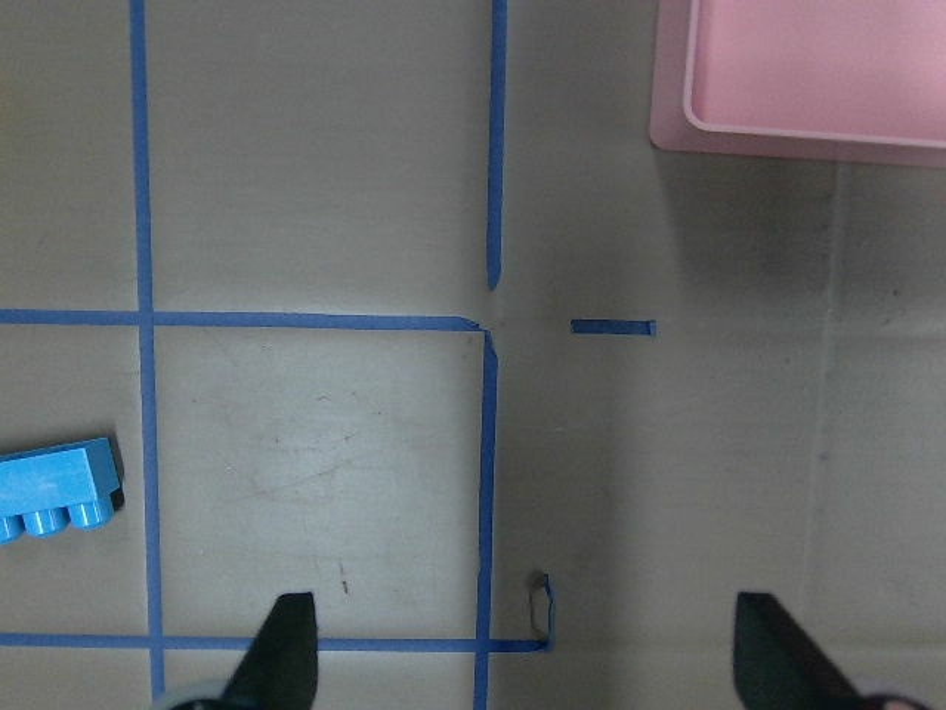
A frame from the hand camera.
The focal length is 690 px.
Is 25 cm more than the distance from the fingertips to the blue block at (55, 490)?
no
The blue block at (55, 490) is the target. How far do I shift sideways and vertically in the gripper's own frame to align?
29.7 cm left / 6.5 cm down
